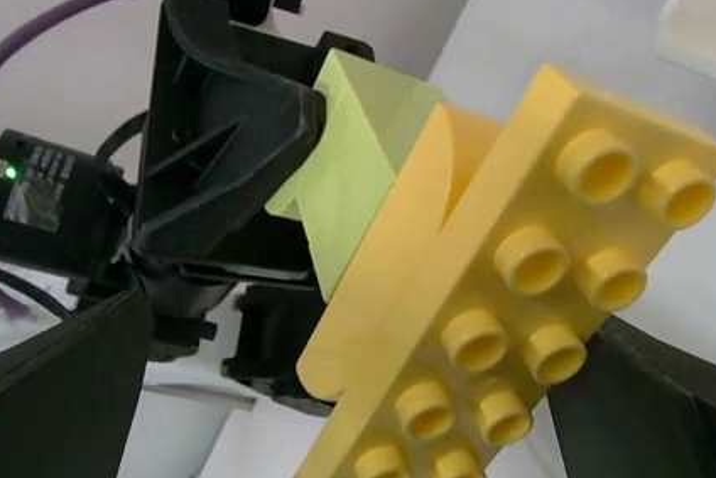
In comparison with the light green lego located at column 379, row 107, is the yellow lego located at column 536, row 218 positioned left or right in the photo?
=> Right
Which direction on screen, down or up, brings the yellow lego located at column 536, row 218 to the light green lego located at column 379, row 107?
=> Up
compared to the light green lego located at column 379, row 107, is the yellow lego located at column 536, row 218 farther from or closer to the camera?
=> Closer
